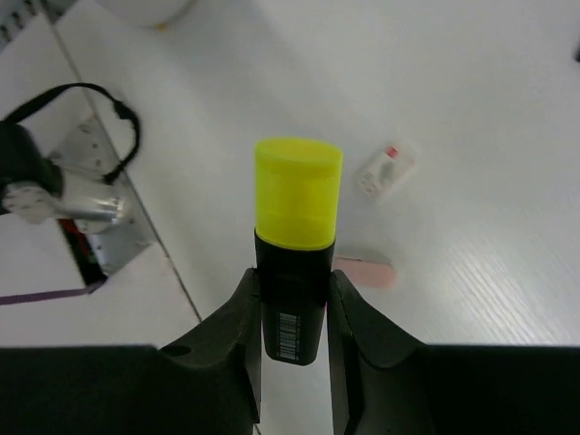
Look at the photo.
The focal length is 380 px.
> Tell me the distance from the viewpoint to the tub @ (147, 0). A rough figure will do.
About 43 cm.
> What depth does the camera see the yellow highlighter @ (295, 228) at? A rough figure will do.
About 12 cm.
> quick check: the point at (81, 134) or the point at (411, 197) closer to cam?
The point at (411, 197).
